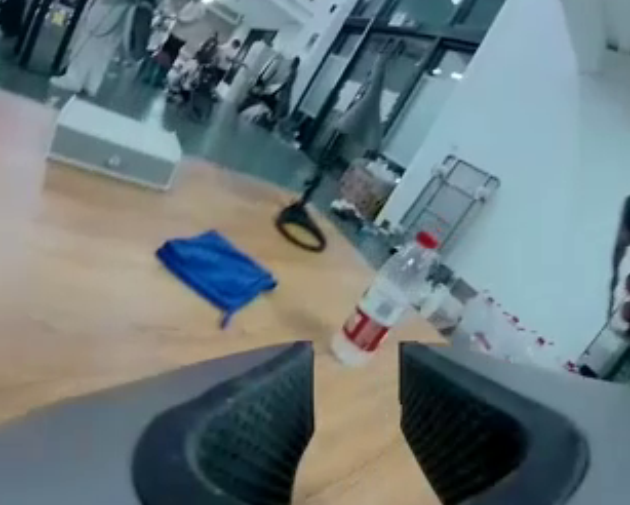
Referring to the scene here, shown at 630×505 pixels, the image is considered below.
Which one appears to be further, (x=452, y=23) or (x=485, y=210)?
(x=452, y=23)

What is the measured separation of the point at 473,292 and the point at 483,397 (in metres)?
2.673

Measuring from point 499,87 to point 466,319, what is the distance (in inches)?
86.65

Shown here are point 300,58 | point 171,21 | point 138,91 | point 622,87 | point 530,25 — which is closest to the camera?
point 622,87

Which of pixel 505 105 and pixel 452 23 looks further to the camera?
pixel 452 23

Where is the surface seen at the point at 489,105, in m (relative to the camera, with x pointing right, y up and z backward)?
(1.669, 1.374, -2.448)

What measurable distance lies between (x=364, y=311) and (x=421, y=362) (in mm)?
357

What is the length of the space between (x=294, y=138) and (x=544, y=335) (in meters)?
4.542

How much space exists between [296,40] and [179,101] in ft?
9.818

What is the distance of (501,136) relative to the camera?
2.359 m

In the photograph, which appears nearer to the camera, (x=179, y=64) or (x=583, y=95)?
(x=583, y=95)

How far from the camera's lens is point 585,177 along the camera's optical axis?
6.063ft

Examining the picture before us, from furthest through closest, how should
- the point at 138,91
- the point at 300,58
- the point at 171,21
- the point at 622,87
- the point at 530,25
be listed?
the point at 300,58, the point at 171,21, the point at 138,91, the point at 530,25, the point at 622,87

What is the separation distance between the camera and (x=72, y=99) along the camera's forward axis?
502 millimetres

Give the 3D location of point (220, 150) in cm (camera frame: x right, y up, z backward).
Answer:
(-94.3, 96.9, -288.5)

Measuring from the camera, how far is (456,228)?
2.615 meters

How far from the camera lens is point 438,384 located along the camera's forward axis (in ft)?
0.275

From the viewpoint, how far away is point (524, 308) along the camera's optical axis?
7.060 ft

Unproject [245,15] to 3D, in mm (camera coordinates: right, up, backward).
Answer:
(-1472, 4444, -4825)

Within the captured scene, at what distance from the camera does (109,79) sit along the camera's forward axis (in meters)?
2.629

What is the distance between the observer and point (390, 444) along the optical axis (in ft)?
1.189

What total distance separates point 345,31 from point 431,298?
4.816 meters

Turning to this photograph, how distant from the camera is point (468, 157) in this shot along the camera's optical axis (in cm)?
258.6
